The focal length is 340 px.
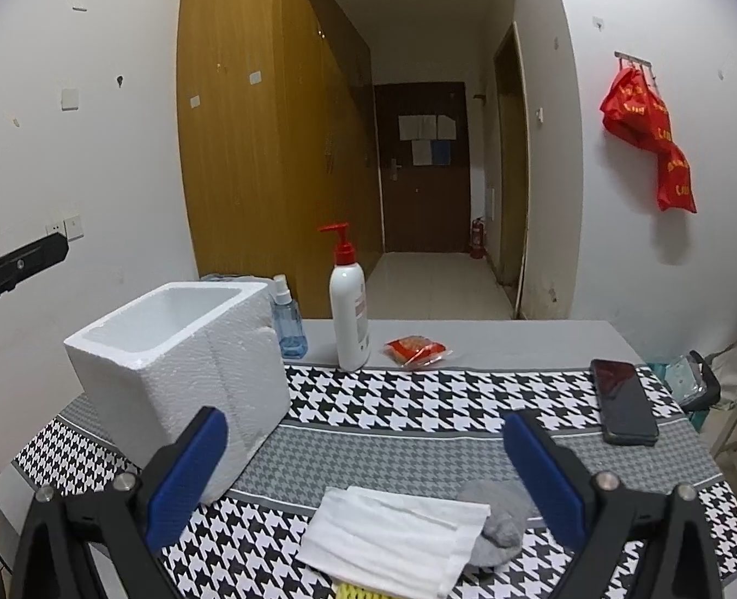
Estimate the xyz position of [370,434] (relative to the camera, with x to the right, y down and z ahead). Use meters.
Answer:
(0.002, 0.146, 0.343)

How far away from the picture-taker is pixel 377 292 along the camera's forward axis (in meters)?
2.828

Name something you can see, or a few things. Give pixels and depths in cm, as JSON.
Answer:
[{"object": "grey sock", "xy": [501, 521], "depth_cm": 18.7}, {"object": "white folded cloth", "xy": [397, 540], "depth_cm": 18.8}, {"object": "worktop", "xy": [408, 434], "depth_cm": 33.8}]

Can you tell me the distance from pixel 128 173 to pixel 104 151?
172 millimetres

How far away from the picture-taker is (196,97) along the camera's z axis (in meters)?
1.294

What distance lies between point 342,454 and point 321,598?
0.527 ft

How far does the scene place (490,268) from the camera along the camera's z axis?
327.1 centimetres

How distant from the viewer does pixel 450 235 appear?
3.836m

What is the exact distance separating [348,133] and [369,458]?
8.523 feet

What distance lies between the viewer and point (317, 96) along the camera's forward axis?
1.730 metres

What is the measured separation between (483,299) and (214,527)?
2.567 m

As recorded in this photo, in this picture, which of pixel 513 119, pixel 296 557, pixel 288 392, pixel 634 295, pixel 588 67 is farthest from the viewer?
pixel 513 119

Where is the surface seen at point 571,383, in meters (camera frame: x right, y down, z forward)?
(0.274, 0.110, 0.381)

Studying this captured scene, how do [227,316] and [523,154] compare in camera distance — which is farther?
[523,154]

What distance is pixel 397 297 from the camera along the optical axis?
2.710 metres

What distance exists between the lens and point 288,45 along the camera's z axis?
1.279 m

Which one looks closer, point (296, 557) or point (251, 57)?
point (296, 557)

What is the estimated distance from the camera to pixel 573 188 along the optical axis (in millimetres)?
1154
